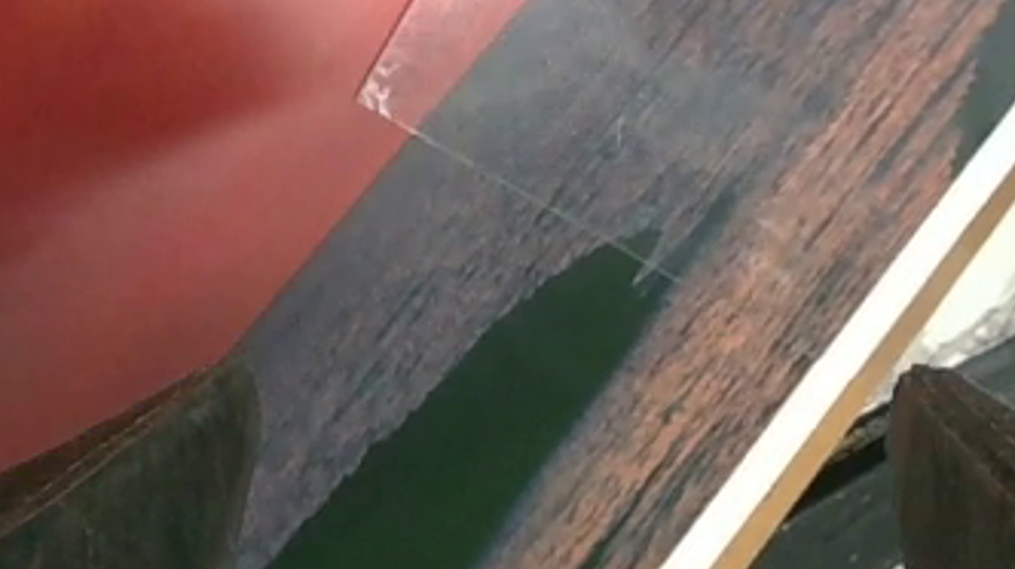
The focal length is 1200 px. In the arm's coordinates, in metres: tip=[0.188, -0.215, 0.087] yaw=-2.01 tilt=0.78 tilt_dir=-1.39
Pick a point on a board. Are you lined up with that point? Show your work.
Board: pixel (570, 362)
Going straight down, the gripper lands at: (321, 215)
Error right in the picture ~ 0.050 m
Error up in the picture ~ -0.048 m
Picture right, in the arm's axes = (cos(yaw), sin(yaw)) = (cos(-2.01), sin(-2.01)) = (-0.425, -0.905)
Picture up, in the arm's axes = (-sin(yaw), cos(yaw)) = (0.905, -0.425)
Move = error right * picture right + error up * picture up = 0.050 * (-0.425, -0.905) + (-0.048) * (0.905, -0.425) = (-0.065, -0.025) m
New position = tip + move = (0.188, -0.215) + (-0.065, -0.025) = (0.123, -0.240) m
Length of the move = sqrt((-0.065)**2 + (-0.025)**2) = 0.070 m
Lined up (within 0.02 m)? 0.070 >= 0.02, so no
